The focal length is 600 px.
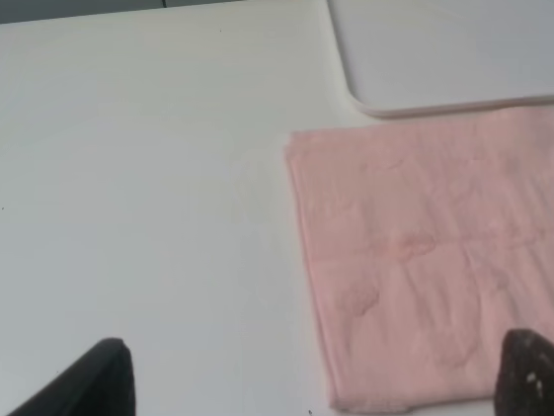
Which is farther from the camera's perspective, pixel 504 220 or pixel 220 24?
pixel 220 24

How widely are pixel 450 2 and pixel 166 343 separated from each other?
0.469m

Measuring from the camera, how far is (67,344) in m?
0.405

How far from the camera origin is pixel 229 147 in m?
0.518

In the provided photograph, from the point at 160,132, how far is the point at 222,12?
188 millimetres

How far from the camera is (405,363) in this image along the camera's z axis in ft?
1.278

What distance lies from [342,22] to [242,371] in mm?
389

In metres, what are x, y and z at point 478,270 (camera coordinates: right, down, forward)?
(0.145, 0.045, 0.433)

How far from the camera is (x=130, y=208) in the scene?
0.477m

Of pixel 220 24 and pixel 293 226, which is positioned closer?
pixel 293 226

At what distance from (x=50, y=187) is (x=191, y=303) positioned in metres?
0.165

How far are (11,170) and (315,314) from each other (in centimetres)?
28.3

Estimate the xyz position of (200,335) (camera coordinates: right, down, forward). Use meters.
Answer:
(-0.051, 0.086, 0.407)

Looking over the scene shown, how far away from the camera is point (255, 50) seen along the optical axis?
1.977 ft

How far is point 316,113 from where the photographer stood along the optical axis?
1.783ft

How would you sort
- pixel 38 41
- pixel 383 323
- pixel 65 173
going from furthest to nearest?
1. pixel 38 41
2. pixel 65 173
3. pixel 383 323

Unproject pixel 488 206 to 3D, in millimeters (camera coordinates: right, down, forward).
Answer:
(165, -2, 471)

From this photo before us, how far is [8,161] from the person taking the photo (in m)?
0.513

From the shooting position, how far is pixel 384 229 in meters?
0.458

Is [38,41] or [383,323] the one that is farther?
[38,41]

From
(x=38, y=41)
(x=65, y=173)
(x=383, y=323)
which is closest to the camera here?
(x=383, y=323)

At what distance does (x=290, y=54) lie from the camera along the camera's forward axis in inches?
23.53

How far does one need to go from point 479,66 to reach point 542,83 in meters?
0.059
